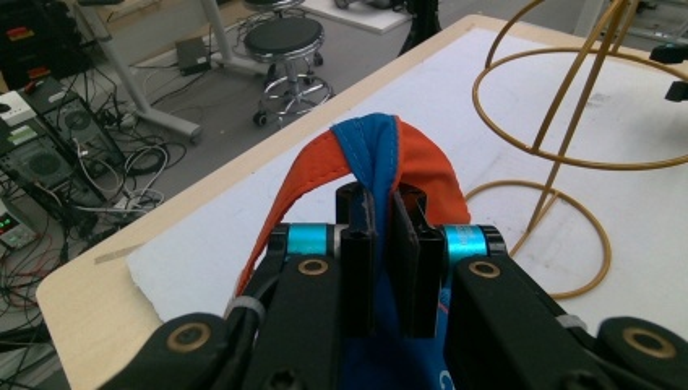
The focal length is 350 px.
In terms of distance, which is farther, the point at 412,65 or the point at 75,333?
the point at 412,65

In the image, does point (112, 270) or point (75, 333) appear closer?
point (75, 333)

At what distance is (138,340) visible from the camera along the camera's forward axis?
0.366 metres

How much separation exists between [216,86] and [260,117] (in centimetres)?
49.7

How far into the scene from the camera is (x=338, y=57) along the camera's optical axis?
2048 millimetres

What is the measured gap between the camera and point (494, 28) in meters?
0.768

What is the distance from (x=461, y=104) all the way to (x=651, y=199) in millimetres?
280

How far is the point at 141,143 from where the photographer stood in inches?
63.94

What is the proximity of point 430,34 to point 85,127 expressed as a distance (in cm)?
149.5

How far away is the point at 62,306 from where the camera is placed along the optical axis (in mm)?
405

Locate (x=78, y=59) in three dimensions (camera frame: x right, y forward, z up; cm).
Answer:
(-165.0, 216.9, 84.2)

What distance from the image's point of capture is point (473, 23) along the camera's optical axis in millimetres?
809

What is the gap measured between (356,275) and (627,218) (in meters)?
0.450

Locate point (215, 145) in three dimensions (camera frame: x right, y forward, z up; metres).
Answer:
(-0.580, 1.577, 0.222)

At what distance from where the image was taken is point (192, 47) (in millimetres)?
2188

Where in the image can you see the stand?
(567,129)

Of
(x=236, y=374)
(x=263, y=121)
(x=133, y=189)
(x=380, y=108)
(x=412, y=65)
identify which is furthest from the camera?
(x=263, y=121)

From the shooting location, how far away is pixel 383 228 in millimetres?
99
